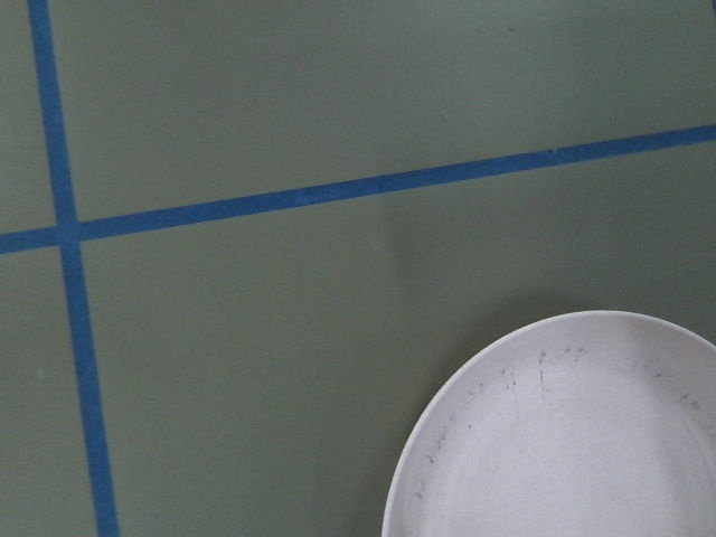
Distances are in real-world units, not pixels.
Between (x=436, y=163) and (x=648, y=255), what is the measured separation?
13.5cm

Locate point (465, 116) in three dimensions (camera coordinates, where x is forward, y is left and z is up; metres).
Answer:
(0.295, -0.061, 0.088)

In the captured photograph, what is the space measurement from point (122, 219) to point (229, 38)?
113mm

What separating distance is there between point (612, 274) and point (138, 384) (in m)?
0.264

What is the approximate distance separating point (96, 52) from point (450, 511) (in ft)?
0.991

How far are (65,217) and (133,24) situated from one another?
10.9 centimetres

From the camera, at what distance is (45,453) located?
9.87 inches

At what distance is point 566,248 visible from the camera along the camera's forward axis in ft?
0.970

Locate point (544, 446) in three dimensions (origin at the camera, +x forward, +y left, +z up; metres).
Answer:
(0.279, -0.099, -0.094)

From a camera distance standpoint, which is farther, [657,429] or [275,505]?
[657,429]

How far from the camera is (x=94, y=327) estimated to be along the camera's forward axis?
0.259 meters

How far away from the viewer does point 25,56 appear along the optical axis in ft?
0.878

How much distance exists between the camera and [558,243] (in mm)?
295

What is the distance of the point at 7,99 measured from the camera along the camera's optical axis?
0.868 feet

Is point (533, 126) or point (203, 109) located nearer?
point (203, 109)

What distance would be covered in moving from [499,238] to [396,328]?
7.7 cm

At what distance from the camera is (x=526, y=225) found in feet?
0.964

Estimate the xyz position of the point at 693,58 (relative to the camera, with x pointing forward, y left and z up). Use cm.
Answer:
(31.7, -20.5, 13.1)

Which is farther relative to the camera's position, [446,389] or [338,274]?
[338,274]

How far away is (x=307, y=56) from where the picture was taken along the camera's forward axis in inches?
11.29

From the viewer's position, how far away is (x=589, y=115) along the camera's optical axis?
30.5cm
